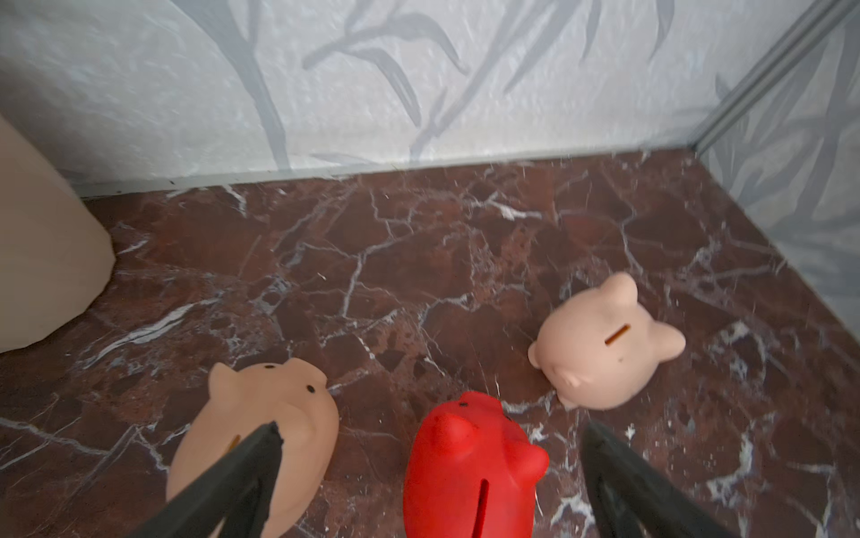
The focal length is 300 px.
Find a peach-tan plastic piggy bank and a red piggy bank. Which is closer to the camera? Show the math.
Peach-tan plastic piggy bank: pixel (598, 350), depth ~ 26.4 cm
Red piggy bank: pixel (476, 469), depth ~ 20.6 cm
Comparison: 20.6 < 26.4
Closer to the camera: red piggy bank
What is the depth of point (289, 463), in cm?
20.1
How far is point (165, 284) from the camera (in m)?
0.340
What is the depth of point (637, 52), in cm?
45.6
